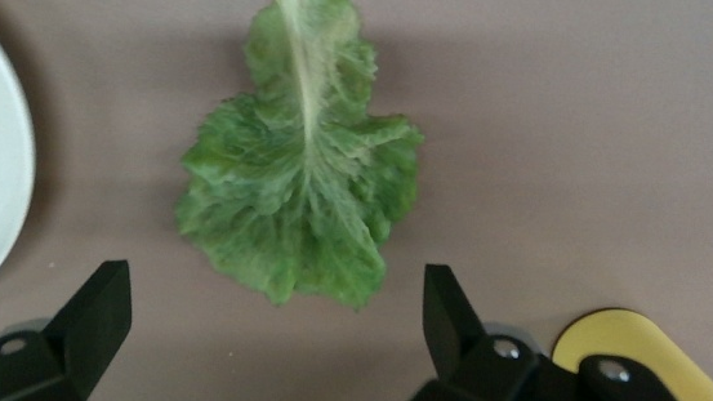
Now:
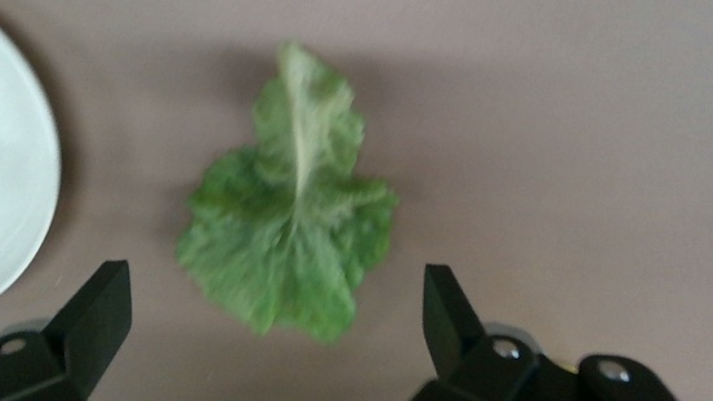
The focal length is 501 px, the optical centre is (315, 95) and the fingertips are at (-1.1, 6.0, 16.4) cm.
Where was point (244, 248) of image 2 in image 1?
[252, 208]
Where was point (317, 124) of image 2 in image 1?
[322, 54]
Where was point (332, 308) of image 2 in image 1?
[358, 268]
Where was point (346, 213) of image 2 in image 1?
[364, 157]
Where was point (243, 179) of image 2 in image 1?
[243, 131]
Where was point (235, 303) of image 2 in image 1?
[249, 271]
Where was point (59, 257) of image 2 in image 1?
[47, 241]
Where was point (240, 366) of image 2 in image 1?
[262, 342]
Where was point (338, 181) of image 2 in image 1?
[352, 121]
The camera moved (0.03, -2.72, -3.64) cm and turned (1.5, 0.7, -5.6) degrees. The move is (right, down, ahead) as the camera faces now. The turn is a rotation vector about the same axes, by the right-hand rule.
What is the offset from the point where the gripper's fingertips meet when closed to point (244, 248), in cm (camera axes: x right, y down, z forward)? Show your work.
Same point in image 1: (252, 208)
Lens distortion: small
Without the rotation = (252, 208) rotated by (-1.5, -0.7, 5.6) degrees = (234, 215)
Parallax in y = 215 - 248 = -33 px
Pixels from centre = 215 - 95 = 120 px
Depth = (focal length · move down - pixels from centre · move ahead) / parallax = (501 · (-2.72) - 120 · (-3.64)) / (-33) = (-1362.72 - (-436.8)) / (-33) = -925.92 / (-33) = 28.1 cm
Right of the camera = (x - centre x) · depth / focal length = (244 - 315) · 28.1 / 501 = -4.0 cm
Down from the camera = (y - centre y) · depth / focal length = (248 - 95) · 28.1 / 501 = 8.6 cm
Offset = (right, down, depth) - fingertips = (-4.0, 8.6, 28.1) - (-1.1, 6.0, 16.4) = (-2.9, 2.6, 11.7) cm
Is that point where the fingertips would close? no
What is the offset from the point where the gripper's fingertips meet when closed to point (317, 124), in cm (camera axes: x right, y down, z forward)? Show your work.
Same point in image 1: (322, 54)
Lens distortion: small
Without the rotation = (322, 54) rotated by (-1.5, -0.7, 5.6) degrees = (319, 68)
Parallax in y = 68 - 124 = -56 px
Pixels from centre = 68 - 95 = -27 px
Depth = (focal length · move down - pixels from centre · move ahead) / parallax = (501 · (-2.72) - (-27) · (-3.64)) / (-56) = (-1362.72 - 98.28) / (-56) = -1461 / (-56) = 26.1 cm
Right of the camera = (x - centre x) · depth / focal length = (317 - 315) · 26.1 / 501 = 0.1 cm
Down from the camera = (y - centre y) · depth / focal length = (124 - 95) · 26.1 / 501 = 1.5 cm
Offset = (right, down, depth) - fingertips = (0.1, 1.5, 26.1) - (-1.1, 6.0, 16.4) = (1.2, -4.5, 9.7) cm
Is that point where the fingertips would close? no
